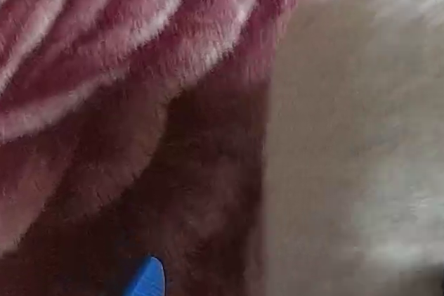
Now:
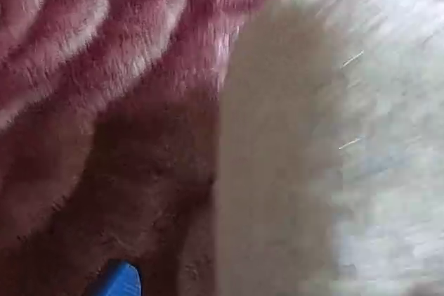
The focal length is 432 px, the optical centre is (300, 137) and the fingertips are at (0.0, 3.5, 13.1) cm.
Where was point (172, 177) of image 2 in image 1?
[242, 161]
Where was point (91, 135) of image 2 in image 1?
[163, 118]
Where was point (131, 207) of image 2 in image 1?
[201, 187]
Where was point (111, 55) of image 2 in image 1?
[184, 44]
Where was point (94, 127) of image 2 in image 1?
[167, 111]
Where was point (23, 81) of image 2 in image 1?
[93, 64]
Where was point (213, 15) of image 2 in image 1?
[281, 13]
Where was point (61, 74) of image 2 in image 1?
[133, 59]
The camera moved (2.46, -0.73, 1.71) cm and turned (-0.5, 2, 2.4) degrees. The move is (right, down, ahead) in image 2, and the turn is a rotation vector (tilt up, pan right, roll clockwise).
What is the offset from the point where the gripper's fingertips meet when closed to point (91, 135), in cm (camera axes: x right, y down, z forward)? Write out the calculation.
Match in image 1: (163, 118)
Lens distortion: too large to triangulate
Depth by eye ≈ 19.6 cm
Right of the camera ≈ -10.3 cm
Down from the camera ≈ -0.1 cm
From the fingertips = (right, down, depth) - fingertips = (-10.3, -0.1, 19.6) - (0.0, 3.5, 13.1) = (-10.3, -3.6, 6.5) cm
Between the fingers? no
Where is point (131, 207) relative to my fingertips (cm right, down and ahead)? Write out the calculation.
Match in image 1: (201, 187)
Lens distortion: too large to triangulate
Depth by eye ≈ 19.2 cm
Right of the camera ≈ -8.0 cm
Down from the camera ≈ 3.3 cm
From the fingertips = (right, down, depth) - fingertips = (-8.0, 3.3, 19.2) - (0.0, 3.5, 13.1) = (-8.0, -0.2, 6.1) cm
Between the fingers? no
